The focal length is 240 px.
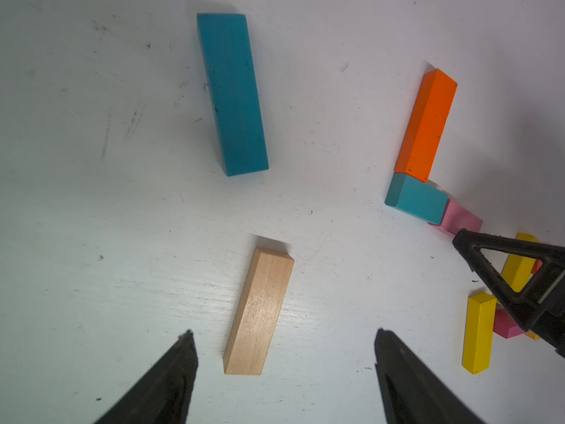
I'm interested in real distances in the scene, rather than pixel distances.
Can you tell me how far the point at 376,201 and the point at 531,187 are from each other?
24.1cm

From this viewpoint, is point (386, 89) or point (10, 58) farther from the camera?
point (386, 89)

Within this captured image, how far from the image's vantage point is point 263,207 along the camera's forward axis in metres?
0.179

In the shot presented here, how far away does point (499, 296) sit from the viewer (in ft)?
0.626

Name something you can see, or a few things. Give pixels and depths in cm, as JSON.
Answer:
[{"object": "plain wood block", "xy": [259, 312], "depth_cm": 17.7}, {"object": "long teal block", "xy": [232, 95], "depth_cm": 14.8}]

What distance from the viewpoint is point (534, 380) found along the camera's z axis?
36.4 centimetres

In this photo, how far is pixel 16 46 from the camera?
12.5 centimetres

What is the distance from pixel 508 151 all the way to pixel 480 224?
94mm

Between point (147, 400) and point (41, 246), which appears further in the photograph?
point (41, 246)

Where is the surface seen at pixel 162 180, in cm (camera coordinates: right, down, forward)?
(-7.7, -1.9, 15.5)

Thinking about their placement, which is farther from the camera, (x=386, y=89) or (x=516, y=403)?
(x=516, y=403)

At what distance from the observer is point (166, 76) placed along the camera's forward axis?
148 mm

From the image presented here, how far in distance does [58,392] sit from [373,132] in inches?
11.07

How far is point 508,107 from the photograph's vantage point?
0.821 feet

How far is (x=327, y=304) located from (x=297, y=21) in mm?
212

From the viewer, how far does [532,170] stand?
28.2cm

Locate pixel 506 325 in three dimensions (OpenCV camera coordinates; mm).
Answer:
(266, 126, 272)

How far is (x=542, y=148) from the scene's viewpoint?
282 mm
